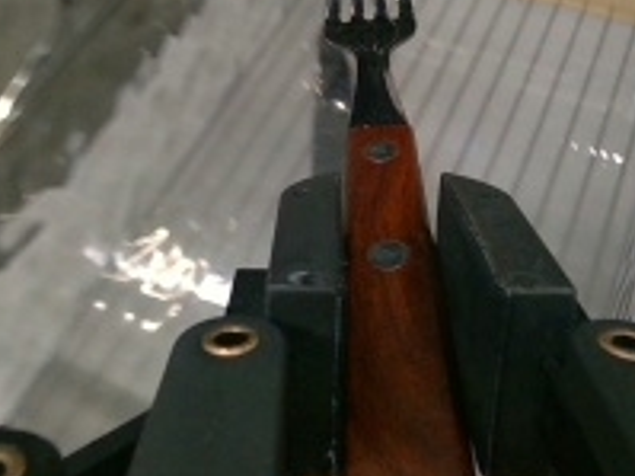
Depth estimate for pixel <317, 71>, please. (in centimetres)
26.1

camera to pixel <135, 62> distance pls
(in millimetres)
200

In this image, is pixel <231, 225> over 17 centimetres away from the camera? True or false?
True

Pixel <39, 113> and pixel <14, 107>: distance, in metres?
0.050

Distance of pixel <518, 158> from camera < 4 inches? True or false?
False

